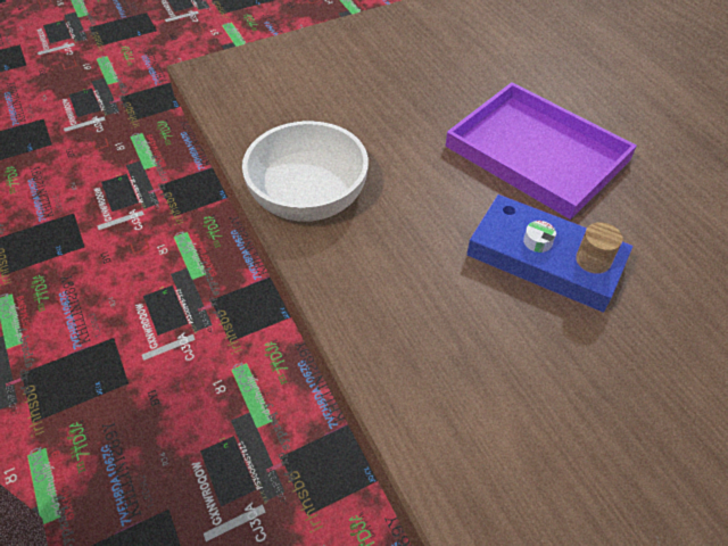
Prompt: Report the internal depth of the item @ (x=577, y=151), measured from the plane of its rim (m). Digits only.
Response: 0.010

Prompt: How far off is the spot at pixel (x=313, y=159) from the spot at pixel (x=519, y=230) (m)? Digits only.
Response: 0.139

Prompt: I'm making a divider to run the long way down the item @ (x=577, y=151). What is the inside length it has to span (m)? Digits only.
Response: 0.091

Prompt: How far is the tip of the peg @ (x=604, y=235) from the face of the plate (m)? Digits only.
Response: 0.020

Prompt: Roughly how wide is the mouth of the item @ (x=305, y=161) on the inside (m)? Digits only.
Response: 0.069

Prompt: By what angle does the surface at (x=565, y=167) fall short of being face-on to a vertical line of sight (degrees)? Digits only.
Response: 0

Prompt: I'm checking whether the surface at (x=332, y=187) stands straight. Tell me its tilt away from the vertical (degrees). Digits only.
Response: 90

